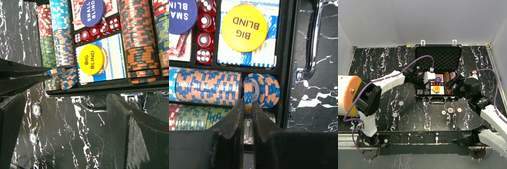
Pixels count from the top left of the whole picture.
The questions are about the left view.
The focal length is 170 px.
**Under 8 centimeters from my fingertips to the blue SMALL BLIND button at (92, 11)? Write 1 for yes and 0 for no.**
0

